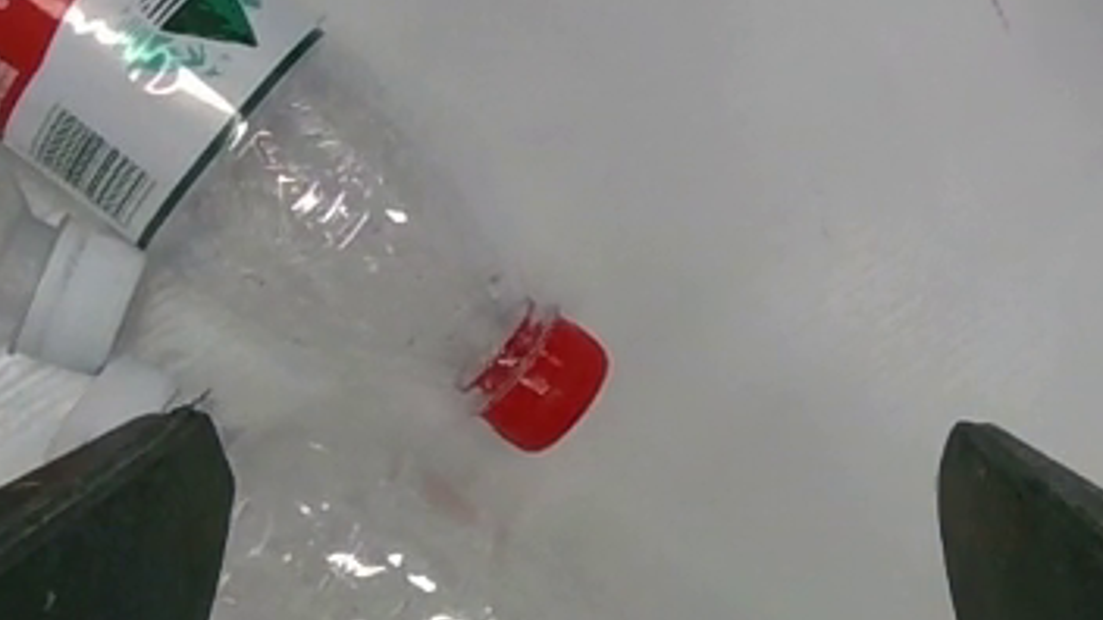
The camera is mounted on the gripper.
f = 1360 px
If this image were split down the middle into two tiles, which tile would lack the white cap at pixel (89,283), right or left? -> right
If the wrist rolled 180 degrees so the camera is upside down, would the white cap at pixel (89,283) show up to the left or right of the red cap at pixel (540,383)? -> right
